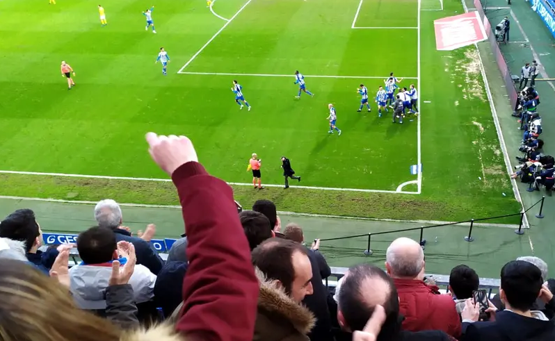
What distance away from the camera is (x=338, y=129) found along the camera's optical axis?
19207 millimetres

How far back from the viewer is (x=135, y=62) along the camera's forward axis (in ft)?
85.7

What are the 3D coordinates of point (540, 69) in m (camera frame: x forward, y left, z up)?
(23.38, -12.26, 4.70)

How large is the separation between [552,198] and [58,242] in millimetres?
13448

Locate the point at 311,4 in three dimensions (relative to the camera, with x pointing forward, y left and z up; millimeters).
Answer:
(34091, -2270, 11151)

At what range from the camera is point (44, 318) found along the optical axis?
1281mm

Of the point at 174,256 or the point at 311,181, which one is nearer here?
the point at 174,256

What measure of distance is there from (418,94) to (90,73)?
15.7m

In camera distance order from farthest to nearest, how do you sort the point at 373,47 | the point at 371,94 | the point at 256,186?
the point at 373,47 → the point at 371,94 → the point at 256,186

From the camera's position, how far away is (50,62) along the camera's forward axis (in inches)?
1051

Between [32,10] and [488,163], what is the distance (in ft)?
105

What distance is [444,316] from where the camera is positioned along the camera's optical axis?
13.4ft

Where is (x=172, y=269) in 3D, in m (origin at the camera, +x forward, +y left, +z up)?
(4.61, 0.95, -0.90)

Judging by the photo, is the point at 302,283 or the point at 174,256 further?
the point at 174,256

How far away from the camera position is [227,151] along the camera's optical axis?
18.3 m

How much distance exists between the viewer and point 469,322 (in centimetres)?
431

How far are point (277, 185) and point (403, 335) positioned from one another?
13.3 metres

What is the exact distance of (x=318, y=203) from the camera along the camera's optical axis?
15192mm

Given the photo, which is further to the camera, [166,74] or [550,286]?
[166,74]

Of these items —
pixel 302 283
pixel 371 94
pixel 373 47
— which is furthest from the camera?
pixel 373 47

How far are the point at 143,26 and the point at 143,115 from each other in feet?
40.3

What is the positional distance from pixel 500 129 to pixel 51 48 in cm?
2354

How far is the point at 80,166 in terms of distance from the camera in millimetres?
18052
